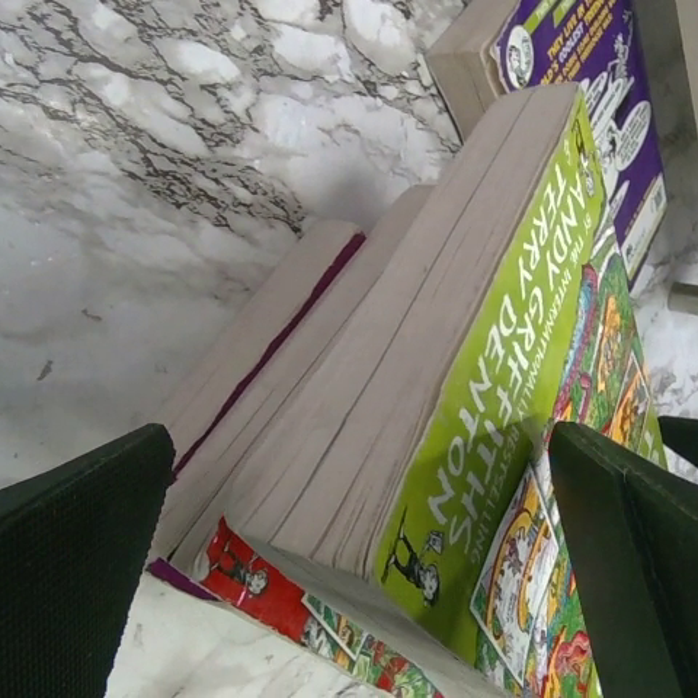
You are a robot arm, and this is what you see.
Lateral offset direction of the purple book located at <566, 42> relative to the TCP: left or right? right
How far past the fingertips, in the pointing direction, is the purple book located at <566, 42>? 199 millimetres
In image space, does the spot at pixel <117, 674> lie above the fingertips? no
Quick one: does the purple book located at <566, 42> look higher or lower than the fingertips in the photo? higher
